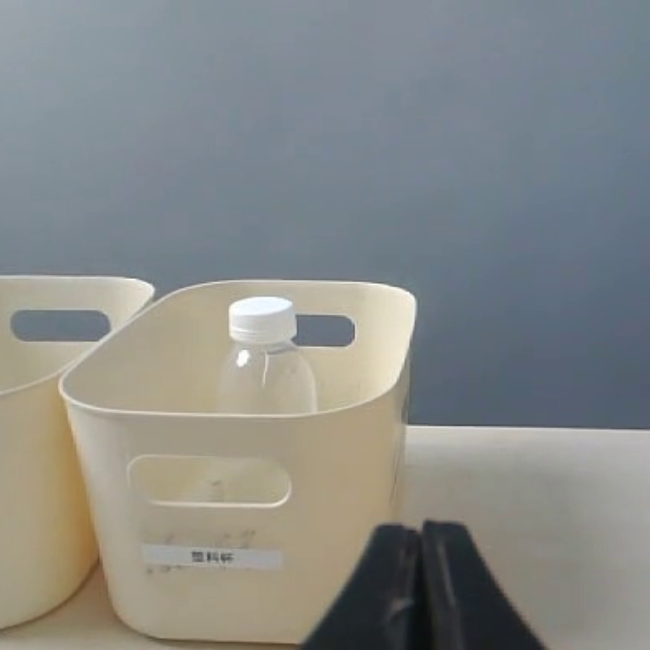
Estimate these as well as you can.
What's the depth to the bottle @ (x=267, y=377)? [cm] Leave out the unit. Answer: 50.0
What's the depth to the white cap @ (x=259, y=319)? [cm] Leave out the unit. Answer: 48.5
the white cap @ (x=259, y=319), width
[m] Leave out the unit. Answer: 0.039
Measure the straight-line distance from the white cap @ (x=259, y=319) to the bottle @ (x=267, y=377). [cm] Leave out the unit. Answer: 3.8
